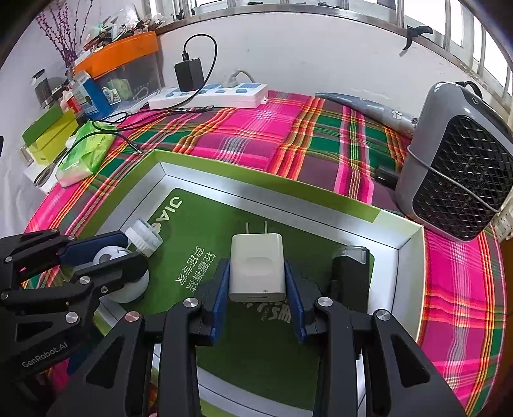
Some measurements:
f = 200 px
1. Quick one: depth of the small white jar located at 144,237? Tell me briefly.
Around 4.8 inches.
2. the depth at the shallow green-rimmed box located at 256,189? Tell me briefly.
About 5.9 inches from the camera.
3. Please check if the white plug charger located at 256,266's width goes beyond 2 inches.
no
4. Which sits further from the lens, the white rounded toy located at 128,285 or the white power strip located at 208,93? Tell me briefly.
The white power strip is further away.
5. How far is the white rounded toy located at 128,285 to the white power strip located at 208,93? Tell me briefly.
About 12.9 inches.
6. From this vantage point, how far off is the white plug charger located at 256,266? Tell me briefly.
Estimated at 4.4 inches.
